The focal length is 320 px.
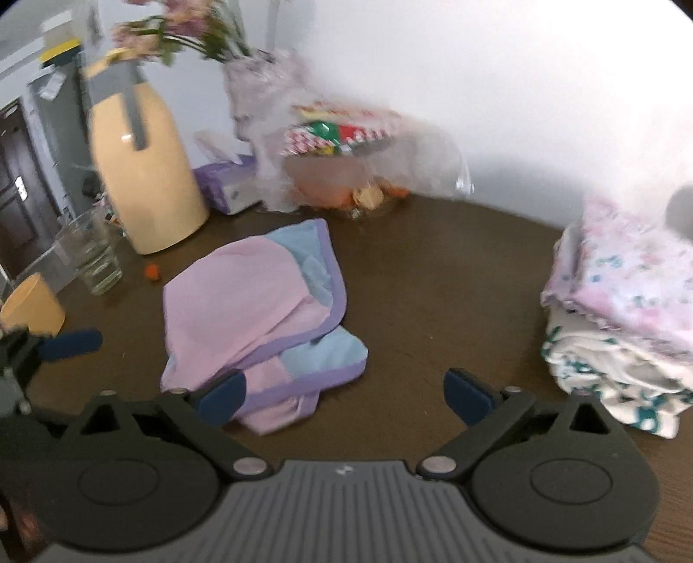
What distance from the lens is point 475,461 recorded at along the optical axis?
0.056m

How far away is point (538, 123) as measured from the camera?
0.959 feet

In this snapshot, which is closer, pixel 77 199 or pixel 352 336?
pixel 352 336

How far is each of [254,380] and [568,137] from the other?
404 millimetres

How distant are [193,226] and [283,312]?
0.287 metres

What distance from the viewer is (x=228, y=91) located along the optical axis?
44.1cm

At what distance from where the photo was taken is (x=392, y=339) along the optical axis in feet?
0.812

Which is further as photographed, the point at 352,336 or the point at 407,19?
the point at 407,19

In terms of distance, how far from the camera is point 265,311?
0.256 m

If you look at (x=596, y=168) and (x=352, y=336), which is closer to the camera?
(x=352, y=336)

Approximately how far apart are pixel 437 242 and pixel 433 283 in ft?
0.225

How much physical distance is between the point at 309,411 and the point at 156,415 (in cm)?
14.5

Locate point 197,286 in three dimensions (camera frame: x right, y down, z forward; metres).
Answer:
(-0.141, -0.006, 0.285)

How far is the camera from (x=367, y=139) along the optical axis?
0.327 m

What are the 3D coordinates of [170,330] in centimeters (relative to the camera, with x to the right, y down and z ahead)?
(-15.7, 3.3, 25.9)

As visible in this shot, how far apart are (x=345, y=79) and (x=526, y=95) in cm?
27.7

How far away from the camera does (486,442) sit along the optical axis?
61mm

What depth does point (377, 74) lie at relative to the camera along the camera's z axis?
0.392m

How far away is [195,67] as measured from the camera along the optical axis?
24.56 inches

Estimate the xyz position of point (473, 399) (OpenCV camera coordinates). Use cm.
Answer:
(4.3, 3.6, 10.0)

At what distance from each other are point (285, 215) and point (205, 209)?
145mm

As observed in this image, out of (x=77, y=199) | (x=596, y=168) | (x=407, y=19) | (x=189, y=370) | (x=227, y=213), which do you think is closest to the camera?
(x=189, y=370)

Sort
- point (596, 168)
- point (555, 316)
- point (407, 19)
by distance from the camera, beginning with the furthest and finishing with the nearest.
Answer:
point (407, 19), point (596, 168), point (555, 316)
